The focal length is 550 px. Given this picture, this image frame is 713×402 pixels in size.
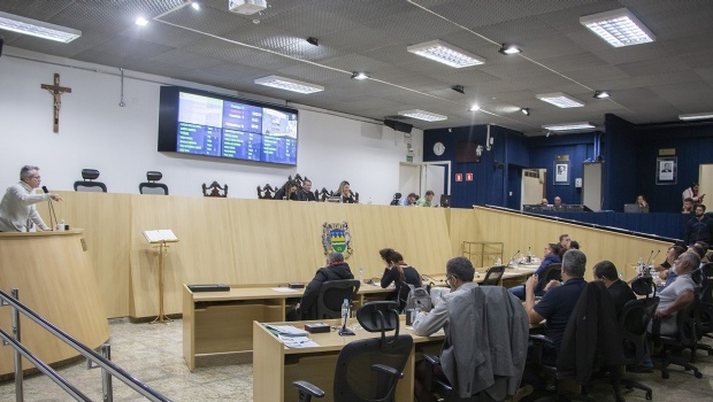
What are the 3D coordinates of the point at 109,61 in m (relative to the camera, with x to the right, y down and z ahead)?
(-4.31, -2.44, 9.55)

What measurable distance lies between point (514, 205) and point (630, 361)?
39.8ft

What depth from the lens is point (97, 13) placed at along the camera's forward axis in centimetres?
710

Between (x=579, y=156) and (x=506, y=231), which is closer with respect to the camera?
(x=506, y=231)

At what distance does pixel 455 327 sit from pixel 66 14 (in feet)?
21.6

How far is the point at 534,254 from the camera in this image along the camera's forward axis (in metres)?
11.6

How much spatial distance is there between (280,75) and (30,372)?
21.7 feet

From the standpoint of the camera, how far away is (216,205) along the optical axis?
26.9ft

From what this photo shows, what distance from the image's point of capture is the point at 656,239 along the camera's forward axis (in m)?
10.0

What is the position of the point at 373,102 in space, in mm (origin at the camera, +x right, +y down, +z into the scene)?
(384, -2267, 12594)

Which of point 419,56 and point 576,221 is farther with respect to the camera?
point 576,221

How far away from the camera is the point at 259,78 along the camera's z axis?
1045 cm

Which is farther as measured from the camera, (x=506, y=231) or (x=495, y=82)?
(x=506, y=231)

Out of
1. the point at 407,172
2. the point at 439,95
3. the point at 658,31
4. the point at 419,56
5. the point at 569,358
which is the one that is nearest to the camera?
the point at 569,358

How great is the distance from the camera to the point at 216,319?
19.8 feet

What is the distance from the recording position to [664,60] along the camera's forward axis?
27.5ft

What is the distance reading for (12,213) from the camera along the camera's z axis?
5.95 metres

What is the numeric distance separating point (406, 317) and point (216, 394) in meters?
1.82

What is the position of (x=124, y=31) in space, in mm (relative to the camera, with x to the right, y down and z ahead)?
(-3331, -2438, 7852)

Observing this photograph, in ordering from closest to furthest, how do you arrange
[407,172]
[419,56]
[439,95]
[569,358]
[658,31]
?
[569,358] → [658,31] → [419,56] → [439,95] → [407,172]

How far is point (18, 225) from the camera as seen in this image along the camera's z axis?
601cm

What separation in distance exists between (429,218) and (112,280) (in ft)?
19.3

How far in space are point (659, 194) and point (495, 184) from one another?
4.51 meters
